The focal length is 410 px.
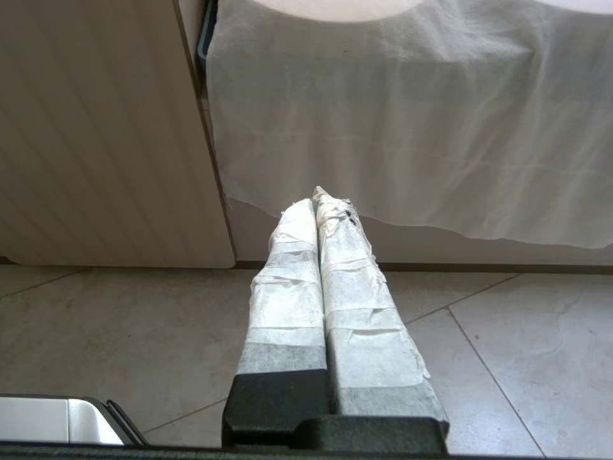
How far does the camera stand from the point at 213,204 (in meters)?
0.557

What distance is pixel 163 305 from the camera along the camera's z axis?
0.722 meters

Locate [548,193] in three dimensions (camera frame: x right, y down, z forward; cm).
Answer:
(30.5, -4.6, 53.4)

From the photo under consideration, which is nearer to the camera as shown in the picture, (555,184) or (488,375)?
(555,184)

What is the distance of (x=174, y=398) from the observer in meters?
0.638

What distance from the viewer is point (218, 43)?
0.387m

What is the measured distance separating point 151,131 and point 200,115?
0.063 m

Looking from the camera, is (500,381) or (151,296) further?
(151,296)

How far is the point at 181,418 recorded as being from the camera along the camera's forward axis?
0.623 m

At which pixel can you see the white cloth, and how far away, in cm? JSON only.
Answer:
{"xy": [446, 128], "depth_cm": 44.8}

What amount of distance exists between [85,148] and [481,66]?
434mm

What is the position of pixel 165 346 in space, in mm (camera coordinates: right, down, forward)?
(-244, 200, 682)

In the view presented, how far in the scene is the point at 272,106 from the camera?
428 millimetres

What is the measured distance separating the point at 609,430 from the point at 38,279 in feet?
3.270

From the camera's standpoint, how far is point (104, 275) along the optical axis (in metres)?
0.750

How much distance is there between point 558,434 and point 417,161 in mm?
485

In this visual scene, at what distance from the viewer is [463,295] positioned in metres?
0.745

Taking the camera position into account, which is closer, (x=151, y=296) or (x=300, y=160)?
(x=300, y=160)
